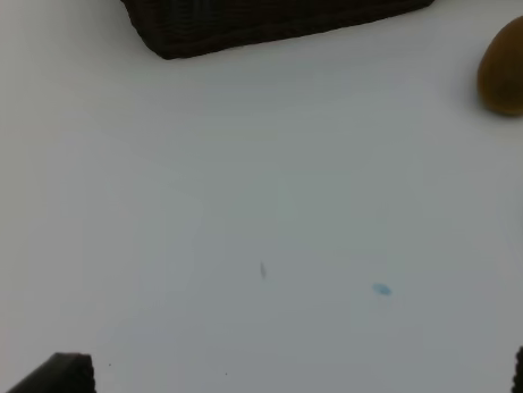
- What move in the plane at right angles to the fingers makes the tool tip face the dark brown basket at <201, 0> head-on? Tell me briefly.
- Roughly 5.8 centimetres to the left and 1.8 centimetres up.
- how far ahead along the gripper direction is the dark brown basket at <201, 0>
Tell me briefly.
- I'd say 38.7 centimetres.
